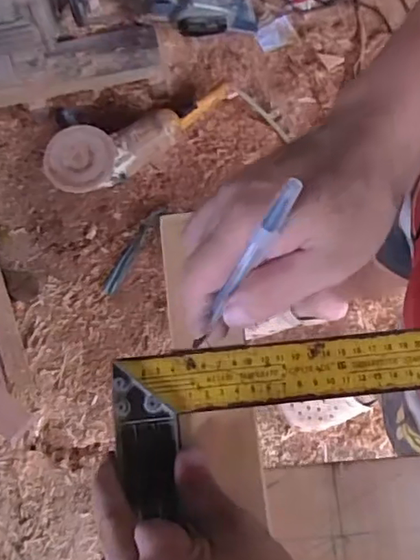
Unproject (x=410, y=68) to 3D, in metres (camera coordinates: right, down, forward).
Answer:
(0.101, -0.106, 0.277)

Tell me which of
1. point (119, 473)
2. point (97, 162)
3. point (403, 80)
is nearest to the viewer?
point (403, 80)

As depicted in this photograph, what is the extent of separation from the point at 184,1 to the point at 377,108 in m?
1.25

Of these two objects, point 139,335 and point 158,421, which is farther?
point 139,335

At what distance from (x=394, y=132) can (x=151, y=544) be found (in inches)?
9.66

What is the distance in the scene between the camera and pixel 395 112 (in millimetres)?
280

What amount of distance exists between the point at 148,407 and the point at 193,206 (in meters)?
1.11

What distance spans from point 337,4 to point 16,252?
3.572 ft

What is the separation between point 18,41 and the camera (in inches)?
48.79

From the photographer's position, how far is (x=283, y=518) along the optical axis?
390mm

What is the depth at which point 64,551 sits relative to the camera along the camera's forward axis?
1.18 meters

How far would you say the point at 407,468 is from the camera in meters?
0.40

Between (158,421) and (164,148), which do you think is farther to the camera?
(164,148)

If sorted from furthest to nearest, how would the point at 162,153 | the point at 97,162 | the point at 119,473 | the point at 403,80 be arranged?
1. the point at 162,153
2. the point at 97,162
3. the point at 119,473
4. the point at 403,80

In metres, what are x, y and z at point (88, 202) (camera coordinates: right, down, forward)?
(-0.320, -0.202, 1.417)

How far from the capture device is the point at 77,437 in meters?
1.25

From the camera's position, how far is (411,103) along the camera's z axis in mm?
280

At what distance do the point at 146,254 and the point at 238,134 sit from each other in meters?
0.40

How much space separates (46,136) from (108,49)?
272mm

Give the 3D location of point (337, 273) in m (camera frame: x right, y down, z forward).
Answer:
(0.066, -0.003, 0.282)

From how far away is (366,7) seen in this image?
1499mm

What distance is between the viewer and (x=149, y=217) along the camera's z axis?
1380 mm
